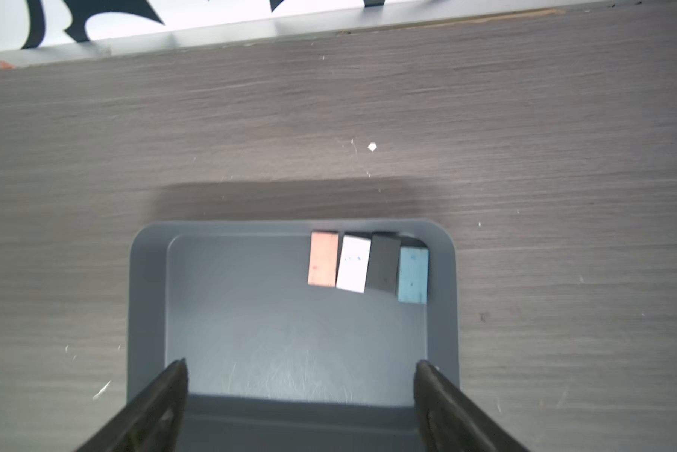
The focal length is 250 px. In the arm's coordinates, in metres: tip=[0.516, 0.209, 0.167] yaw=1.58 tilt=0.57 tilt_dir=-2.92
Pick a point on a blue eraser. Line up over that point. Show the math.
Blue eraser: pixel (413, 256)
Going straight down, the gripper lands at: (329, 300)
Offset right in the image ≈ 0.074 m
Offset up in the image ≈ 0.039 m
Image right, in the arm's axes = (cos(yaw), sin(yaw)) = (cos(1.58), sin(1.58)) = (-0.009, 1.000)
Image up, in the arm's axes = (-sin(yaw), cos(yaw)) = (-1.000, -0.009)
Move = offset right × image right + offset up × image up = 0.074 × (-0.009, 1.000) + 0.039 × (-1.000, -0.009) = (-0.040, 0.074) m
Target = tip + move = (0.516, 0.209) + (-0.040, 0.074) = (0.476, 0.283) m
Distance to move = √((-0.040)² + 0.074²) = 0.084 m
Lined up already (within 0.02 m)? 0.084 ≥ 0.02, so no
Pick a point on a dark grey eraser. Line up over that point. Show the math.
Dark grey eraser: pixel (383, 261)
Going straight down, the gripper lands at: (329, 300)
Offset right in the image ≈ 0.048 m
Offset up in the image ≈ 0.036 m
Image right, in the arm's axes = (cos(yaw), sin(yaw)) = (cos(1.58), sin(1.58)) = (-0.009, 1.000)
Image up, in the arm's axes = (-sin(yaw), cos(yaw)) = (-1.000, -0.009)
Move = offset right × image right + offset up × image up = 0.048 × (-0.009, 1.000) + 0.036 × (-1.000, -0.009) = (-0.036, 0.048) m
Target = tip + move = (0.516, 0.209) + (-0.036, 0.048) = (0.480, 0.257) m
Distance to move = √((-0.036)² + 0.048²) = 0.060 m
Lined up already (within 0.02 m)? 0.060 ≥ 0.02, so no
